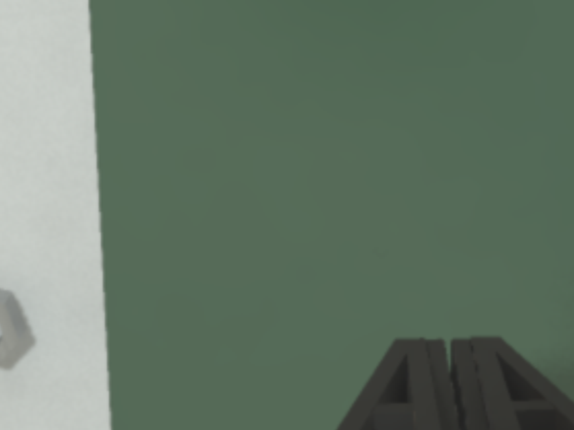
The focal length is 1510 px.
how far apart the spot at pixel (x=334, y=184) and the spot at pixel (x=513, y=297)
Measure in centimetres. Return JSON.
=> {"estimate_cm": 3.9}
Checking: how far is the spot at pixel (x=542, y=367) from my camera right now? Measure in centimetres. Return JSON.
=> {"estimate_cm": 27.5}
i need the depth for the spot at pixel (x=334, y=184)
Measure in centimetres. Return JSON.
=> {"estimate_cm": 26.6}
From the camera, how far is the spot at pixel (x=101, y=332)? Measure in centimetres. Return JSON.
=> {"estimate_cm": 27.5}
